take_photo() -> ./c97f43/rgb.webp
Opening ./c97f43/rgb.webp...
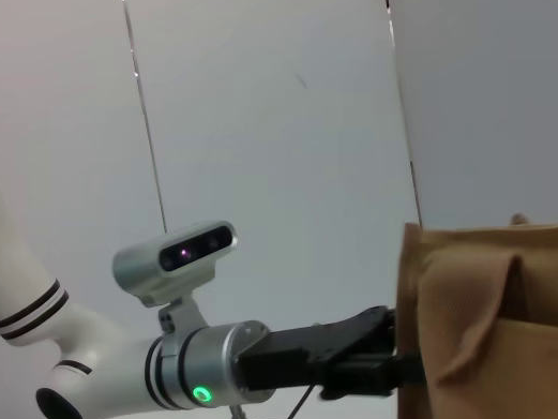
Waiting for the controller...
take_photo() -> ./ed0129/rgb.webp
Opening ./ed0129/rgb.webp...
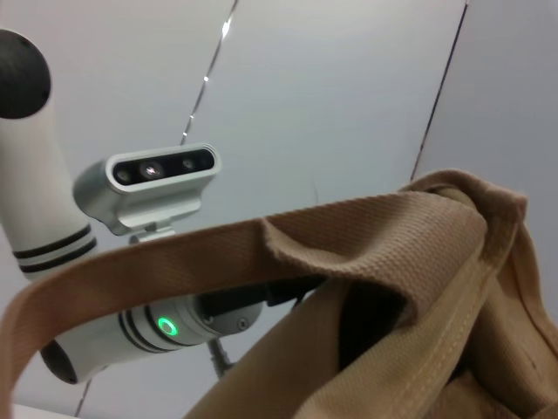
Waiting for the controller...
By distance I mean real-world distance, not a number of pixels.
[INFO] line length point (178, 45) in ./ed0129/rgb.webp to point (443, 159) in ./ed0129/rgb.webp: 45.0 cm.
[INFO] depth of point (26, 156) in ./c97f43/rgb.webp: 82.7 cm.
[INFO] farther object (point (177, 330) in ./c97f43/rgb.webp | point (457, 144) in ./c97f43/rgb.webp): Point (457, 144) in ./c97f43/rgb.webp.
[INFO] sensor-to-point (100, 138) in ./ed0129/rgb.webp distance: 73.6 cm.
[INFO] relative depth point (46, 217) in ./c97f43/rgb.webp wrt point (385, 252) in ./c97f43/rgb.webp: -17.3 cm.
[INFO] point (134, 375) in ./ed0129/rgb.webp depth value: 74.2 cm.
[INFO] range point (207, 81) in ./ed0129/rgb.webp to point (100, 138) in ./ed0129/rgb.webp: 17.5 cm.
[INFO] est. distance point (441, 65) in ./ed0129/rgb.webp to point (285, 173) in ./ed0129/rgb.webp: 34.8 cm.
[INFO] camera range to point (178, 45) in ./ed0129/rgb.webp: 77.2 cm.
